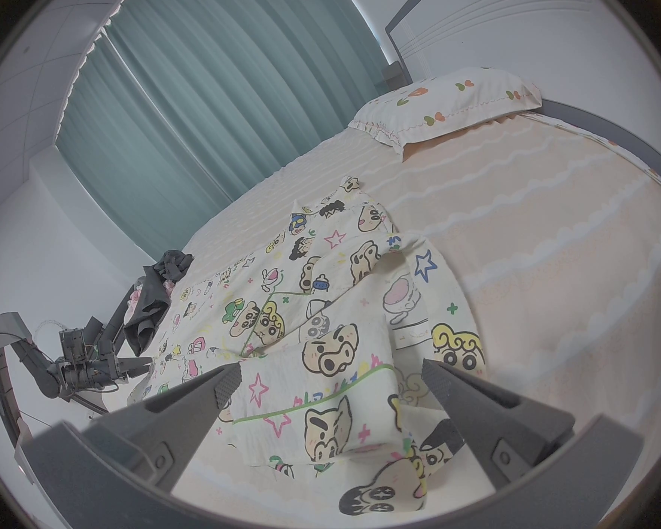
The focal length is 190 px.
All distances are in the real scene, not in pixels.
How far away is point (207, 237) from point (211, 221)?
50.5cm

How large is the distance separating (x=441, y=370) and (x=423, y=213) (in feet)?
0.627

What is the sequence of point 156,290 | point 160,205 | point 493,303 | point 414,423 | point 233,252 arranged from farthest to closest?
point 160,205
point 156,290
point 233,252
point 493,303
point 414,423

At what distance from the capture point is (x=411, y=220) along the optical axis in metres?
0.217

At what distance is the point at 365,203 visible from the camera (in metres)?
0.265

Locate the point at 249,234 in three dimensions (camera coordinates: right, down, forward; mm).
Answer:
(-223, -84, 509)

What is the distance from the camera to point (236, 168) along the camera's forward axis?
4.736 feet

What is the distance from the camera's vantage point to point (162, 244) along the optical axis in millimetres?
1905

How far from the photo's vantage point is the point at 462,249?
0.158 m

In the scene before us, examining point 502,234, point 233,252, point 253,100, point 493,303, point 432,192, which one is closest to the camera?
point 493,303

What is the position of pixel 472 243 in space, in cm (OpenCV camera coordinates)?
(13.1, -2.0, 15.6)

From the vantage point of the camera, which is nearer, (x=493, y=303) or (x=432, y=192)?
(x=493, y=303)

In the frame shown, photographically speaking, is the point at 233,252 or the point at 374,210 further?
the point at 233,252

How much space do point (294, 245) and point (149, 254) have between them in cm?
291.4

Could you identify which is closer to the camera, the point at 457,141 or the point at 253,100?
the point at 457,141

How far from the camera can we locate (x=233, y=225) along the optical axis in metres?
0.732

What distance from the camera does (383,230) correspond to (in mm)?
211

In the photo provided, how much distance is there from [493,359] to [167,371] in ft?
1.392

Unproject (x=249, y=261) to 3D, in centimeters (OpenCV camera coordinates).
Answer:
(-15.7, -0.7, 35.8)

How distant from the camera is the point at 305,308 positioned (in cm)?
20.8

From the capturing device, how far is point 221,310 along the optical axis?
0.959ft

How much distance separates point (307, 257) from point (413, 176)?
0.699 ft

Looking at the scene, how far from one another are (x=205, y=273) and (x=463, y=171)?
638 millimetres
